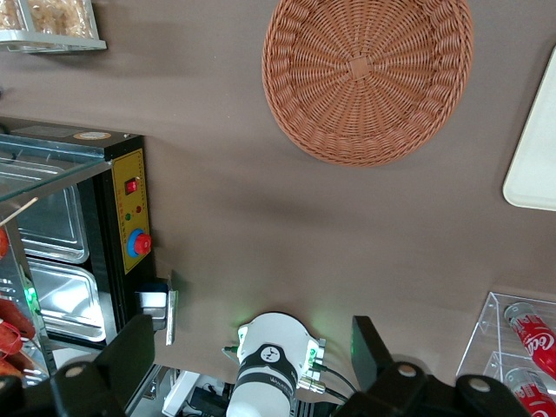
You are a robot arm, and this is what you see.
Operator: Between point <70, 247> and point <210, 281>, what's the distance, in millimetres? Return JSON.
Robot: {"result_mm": 291}
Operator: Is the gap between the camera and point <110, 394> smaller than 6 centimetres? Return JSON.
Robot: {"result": false}
